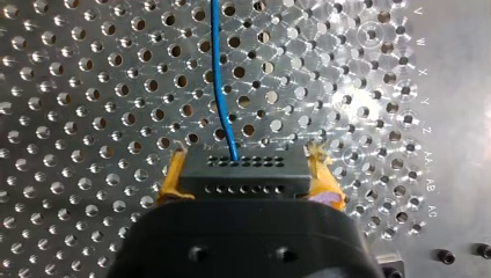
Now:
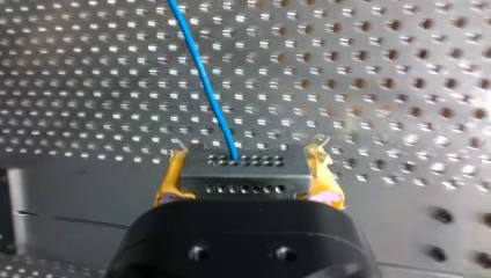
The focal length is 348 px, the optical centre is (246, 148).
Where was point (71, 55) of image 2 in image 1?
out of view
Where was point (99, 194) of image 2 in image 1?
out of view
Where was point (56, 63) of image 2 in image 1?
out of view
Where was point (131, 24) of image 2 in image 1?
out of view
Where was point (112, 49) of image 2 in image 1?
out of view
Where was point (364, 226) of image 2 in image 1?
out of view
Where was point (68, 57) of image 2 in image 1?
out of view
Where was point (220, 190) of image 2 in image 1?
moved
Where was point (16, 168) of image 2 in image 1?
out of view
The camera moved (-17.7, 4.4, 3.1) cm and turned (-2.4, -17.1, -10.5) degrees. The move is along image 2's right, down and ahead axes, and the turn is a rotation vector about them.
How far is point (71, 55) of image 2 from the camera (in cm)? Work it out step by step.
Same point in image 1: out of view, so can't triangulate
Depth by eye ≈ 33.2 cm
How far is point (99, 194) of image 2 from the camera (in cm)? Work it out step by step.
Same point in image 1: out of view, so can't triangulate
Depth by eye ≈ 35.2 cm
